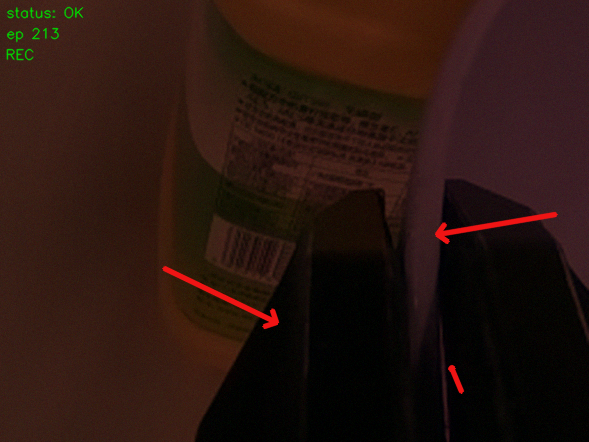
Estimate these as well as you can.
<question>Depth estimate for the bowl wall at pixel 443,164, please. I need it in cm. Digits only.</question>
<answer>8.4</answer>
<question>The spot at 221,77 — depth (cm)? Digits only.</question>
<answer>13.6</answer>
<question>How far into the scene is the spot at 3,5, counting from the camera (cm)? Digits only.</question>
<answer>27.3</answer>
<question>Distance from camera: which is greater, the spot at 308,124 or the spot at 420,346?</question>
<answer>spot at 308,124</answer>
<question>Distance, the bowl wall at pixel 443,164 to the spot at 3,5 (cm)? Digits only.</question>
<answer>22.2</answer>
